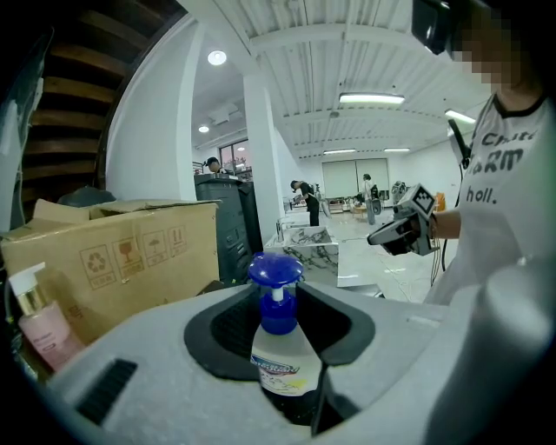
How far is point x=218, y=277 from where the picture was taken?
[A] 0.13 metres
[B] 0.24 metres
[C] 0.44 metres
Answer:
C
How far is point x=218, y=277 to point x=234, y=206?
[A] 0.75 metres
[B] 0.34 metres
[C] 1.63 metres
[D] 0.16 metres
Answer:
A
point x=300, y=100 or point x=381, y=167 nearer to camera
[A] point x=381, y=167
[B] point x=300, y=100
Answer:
B
